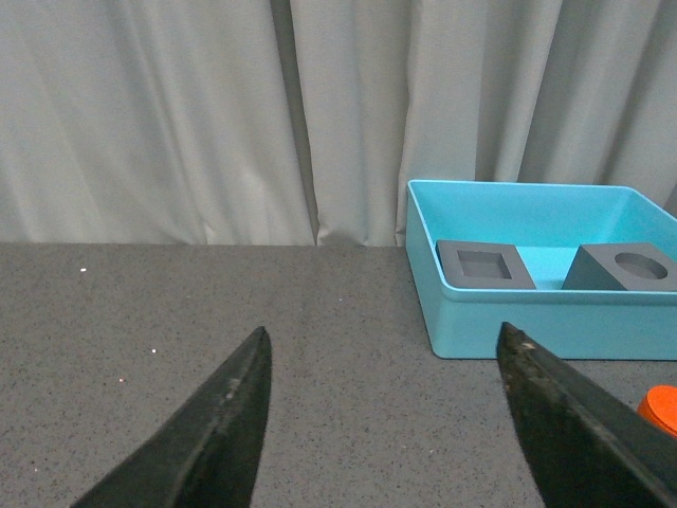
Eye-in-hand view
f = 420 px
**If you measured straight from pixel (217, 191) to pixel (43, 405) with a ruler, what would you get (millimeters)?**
Roughly 318 millimeters

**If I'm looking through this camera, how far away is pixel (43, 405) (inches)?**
Roughly 15.1 inches

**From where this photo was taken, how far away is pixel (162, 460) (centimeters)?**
Roughly 6.1 centimeters

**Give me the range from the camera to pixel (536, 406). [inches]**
Roughly 3.2 inches

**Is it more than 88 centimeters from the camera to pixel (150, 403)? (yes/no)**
No

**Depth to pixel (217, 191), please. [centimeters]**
Roughly 57.9 centimeters

